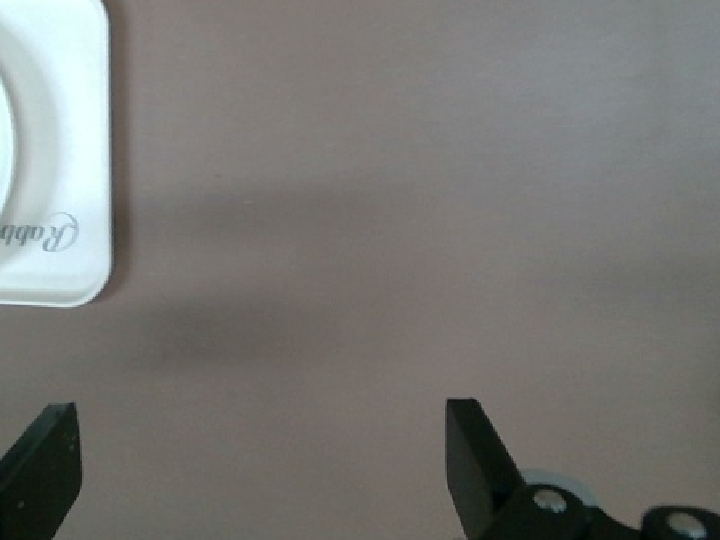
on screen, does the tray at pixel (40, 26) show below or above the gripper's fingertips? In the camera image, the tray at pixel (40, 26) is above the gripper's fingertips.
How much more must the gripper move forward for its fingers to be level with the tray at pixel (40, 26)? Looks like 26.7 cm.
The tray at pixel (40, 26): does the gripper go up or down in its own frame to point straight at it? It's up in the gripper's frame.
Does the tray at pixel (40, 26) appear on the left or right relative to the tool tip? The answer is left.
